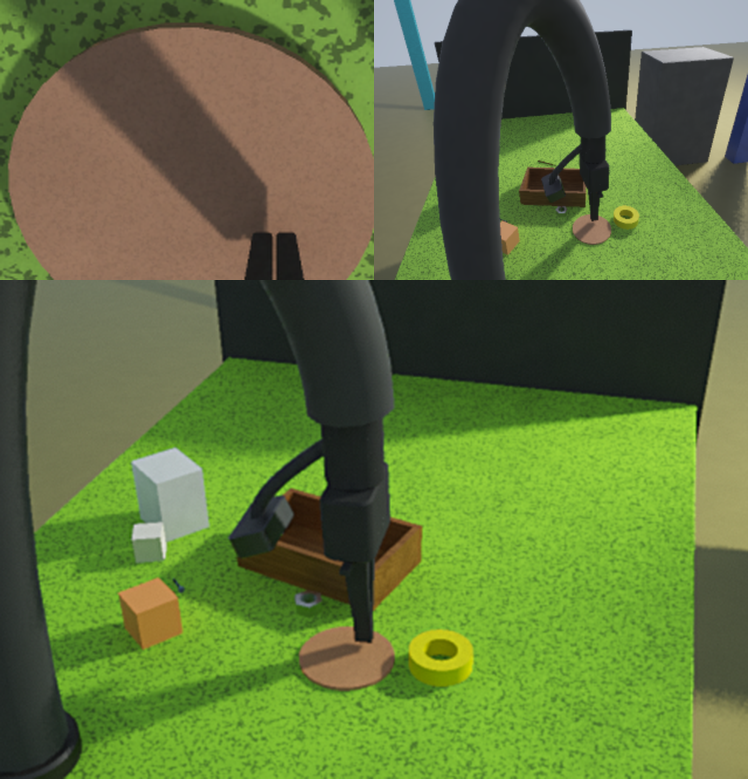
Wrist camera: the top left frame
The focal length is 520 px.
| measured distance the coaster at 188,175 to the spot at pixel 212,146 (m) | 0.010 |
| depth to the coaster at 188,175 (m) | 0.128 |
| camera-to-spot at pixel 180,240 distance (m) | 0.137 |
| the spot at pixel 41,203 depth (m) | 0.138 |
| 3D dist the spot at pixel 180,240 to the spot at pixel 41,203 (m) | 0.035 |
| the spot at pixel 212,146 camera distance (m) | 0.123 |
